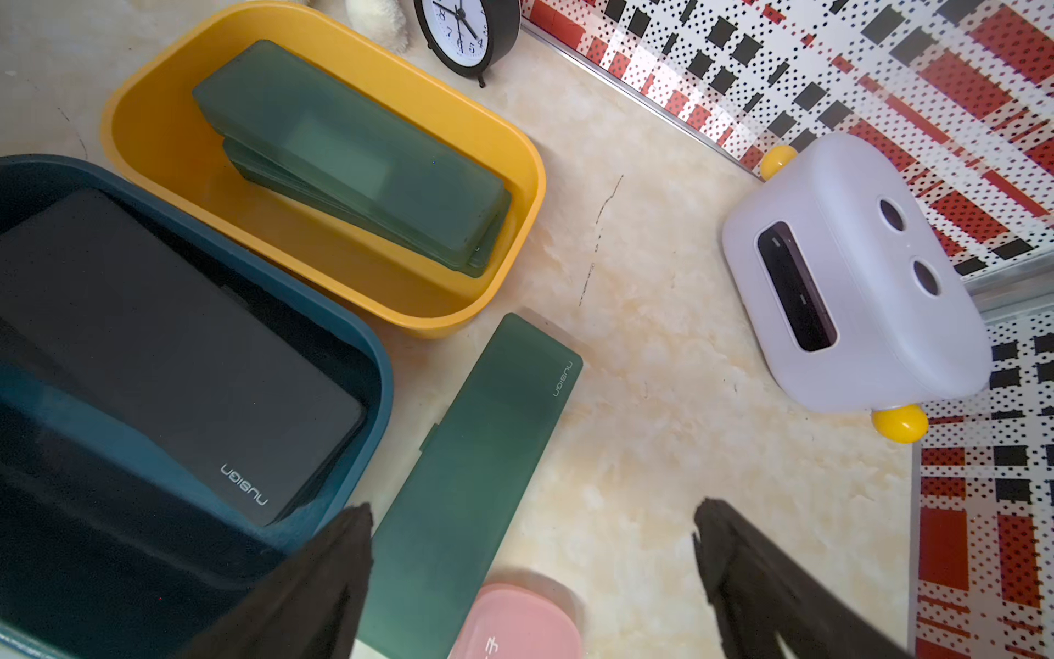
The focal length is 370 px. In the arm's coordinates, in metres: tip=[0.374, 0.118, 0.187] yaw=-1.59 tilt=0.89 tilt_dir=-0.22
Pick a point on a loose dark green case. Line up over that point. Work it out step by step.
Loose dark green case: at (472, 473)
Spot straight below the gripper: (473, 510)
Offset right in the picture ≈ -0.002 m
Offset up in the picture ≈ 0.020 m
Picture right, in the arm's axes = (cos(yaw), sin(yaw)) = (cos(-1.59), sin(-1.59)) = (-0.019, -1.000)
Picture up, in the arm's axes = (-sin(yaw), cos(yaw)) = (1.000, -0.019)
Move = offset right × picture right + offset up × picture up = -0.002 × (-0.019, -1.000) + 0.020 × (1.000, -0.019) = (0.020, 0.002) m
Goal = tip + move = (0.374, 0.118) + (0.020, 0.002) = (0.394, 0.120) m
Distance to move = √(0.020² + 0.002²) = 0.02010 m
Lined up to begin with (within 0.02 m)? 0.02010 ≥ 0.02, so no
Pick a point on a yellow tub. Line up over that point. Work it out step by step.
Yellow tub: at (148, 144)
Spot straight below the gripper: (473, 510)
Offset right in the picture ≈ -0.221 m
Offset up in the picture ≈ 0.195 m
Picture right, in the arm's axes = (cos(yaw), sin(yaw)) = (cos(-1.59), sin(-1.59)) = (-0.019, -1.000)
Picture up, in the arm's axes = (-sin(yaw), cos(yaw)) = (1.000, -0.019)
Move = offset right × picture right + offset up × picture up = -0.221 × (-0.019, -1.000) + 0.195 × (1.000, -0.019) = (0.199, 0.217) m
Goal = tip + move = (0.374, 0.118) + (0.199, 0.217) = (0.573, 0.335) m
Distance to move = √(0.199² + 0.217²) = 0.294 m
Lined up to begin with (within 0.02 m)? 0.294 ≥ 0.02, so no
